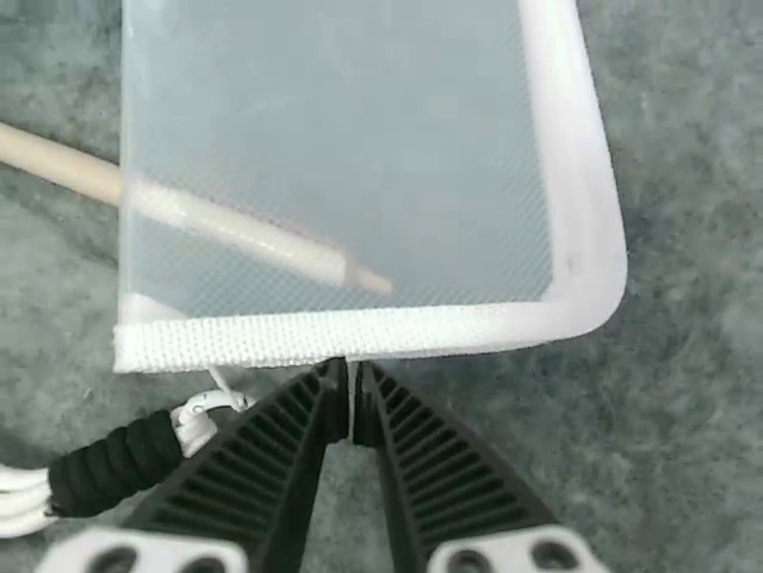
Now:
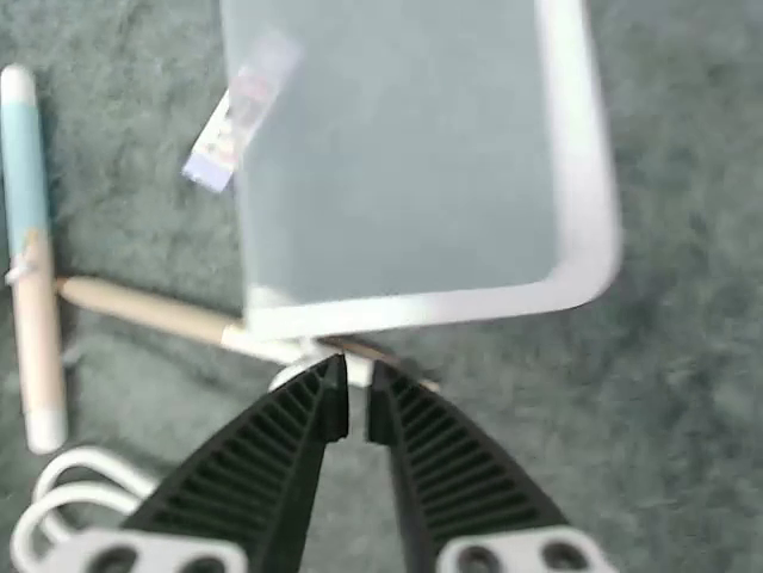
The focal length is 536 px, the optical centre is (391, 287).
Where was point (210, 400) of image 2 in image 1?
[91, 275]
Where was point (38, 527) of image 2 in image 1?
out of view
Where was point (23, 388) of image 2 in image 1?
out of view
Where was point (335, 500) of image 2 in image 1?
hidden
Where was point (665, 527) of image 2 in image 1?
[650, 478]
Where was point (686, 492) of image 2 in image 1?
[675, 436]
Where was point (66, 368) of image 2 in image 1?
out of view
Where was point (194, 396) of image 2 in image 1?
[76, 272]
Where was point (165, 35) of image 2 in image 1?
out of view
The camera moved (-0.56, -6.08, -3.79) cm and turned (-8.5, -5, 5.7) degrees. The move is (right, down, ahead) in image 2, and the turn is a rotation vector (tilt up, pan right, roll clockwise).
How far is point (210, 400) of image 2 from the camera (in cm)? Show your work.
Same point in image 1: (91, 275)
Lens distortion: small
With the camera's turn undone = (91, 275) rotated by (8.5, 5, -5.7) degrees = (143, 224)
Shift in y = 224 − 400 = -176 px
Pixels from centre = 224 − 287 = -63 px
Depth = (focal length × move down − pixels from centre × move ahead) ÷ shift = (536 × (-6.08) − (-63) × (-3.79)) ÷ (-176) = (-3258.88 − 238.77) ÷ (-176) = -3497.65 ÷ (-176) = 19.9 cm
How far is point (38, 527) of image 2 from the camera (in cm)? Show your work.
Same point in image 1: out of view, so can't triangulate
Estimated depth ≈ 20.4 cm
